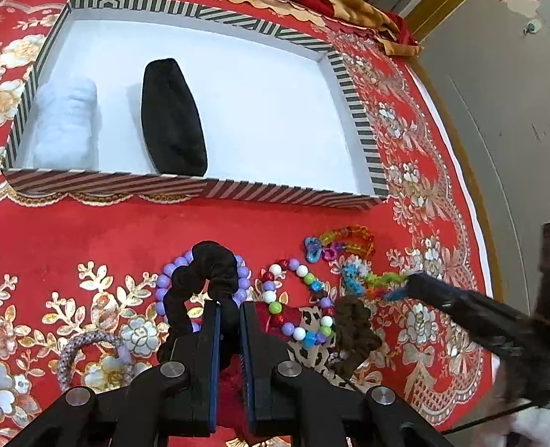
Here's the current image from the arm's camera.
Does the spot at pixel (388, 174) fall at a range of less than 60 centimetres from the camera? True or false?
true
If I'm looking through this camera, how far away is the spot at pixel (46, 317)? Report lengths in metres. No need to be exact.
0.15 metres
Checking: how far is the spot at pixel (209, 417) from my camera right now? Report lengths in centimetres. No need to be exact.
6 centimetres
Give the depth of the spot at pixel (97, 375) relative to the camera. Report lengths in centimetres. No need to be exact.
16 centimetres
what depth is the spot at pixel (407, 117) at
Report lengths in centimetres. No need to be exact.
46 centimetres
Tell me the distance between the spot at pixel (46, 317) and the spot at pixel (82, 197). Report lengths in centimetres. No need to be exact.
9 centimetres
